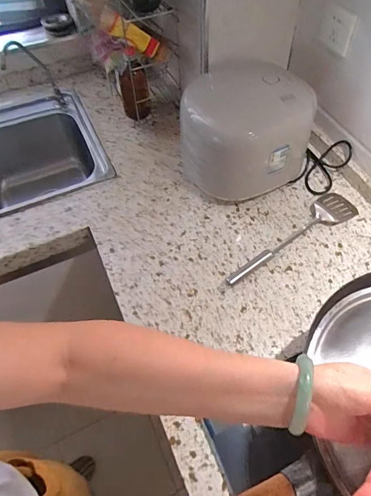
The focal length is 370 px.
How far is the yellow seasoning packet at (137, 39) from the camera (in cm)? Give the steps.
Endpoints: (112, 23), (158, 51)
Physical size ≈ 11.8 cm
Size in pixels = √((158 − 112)² + (51 − 23)²) = 54 px
Depth = focal length × physical size ÷ size in pixels = 370 × 11.8 ÷ 54 = 80.9 cm
